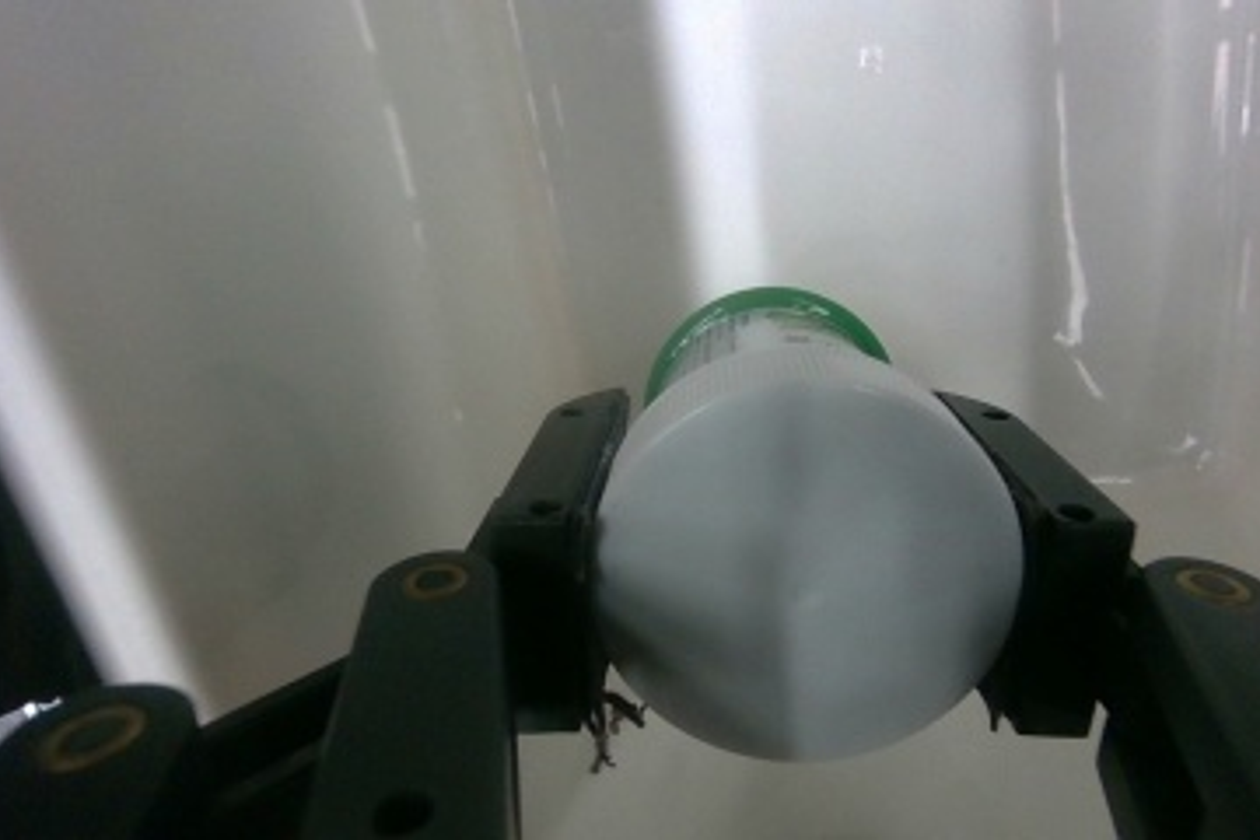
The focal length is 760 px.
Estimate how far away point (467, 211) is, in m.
0.175
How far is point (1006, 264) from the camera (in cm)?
17.3
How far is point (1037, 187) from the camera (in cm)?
16.7
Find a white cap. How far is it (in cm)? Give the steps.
Pixel: (810, 558)
Opposite edges: (600, 553), (1020, 553)
Apparent span = 1020 - 600 = 420 px
Physical span ≈ 4.2 cm
Depth = focal length * physical span / apparent span = 760 * 4.2 / 420 = 7.6 cm
